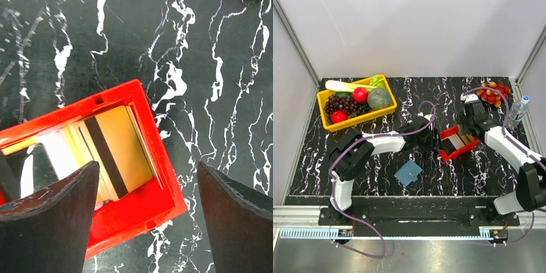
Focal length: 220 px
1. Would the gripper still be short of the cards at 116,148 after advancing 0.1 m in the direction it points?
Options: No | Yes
No
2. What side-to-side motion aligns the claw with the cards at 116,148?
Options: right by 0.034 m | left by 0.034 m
left by 0.034 m
